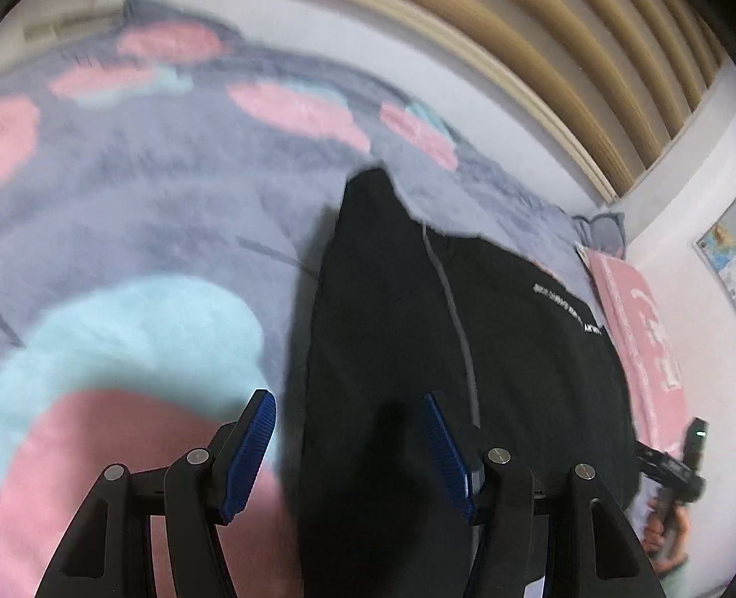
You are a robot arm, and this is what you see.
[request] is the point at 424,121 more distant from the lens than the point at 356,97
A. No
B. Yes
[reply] B. Yes
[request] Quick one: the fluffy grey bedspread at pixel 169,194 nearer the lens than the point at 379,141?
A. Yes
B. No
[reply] A. Yes
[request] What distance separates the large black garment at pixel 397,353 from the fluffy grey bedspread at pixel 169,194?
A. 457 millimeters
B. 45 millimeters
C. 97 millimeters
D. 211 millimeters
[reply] D. 211 millimeters
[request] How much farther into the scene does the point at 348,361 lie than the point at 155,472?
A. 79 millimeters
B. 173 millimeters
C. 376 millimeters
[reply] A. 79 millimeters
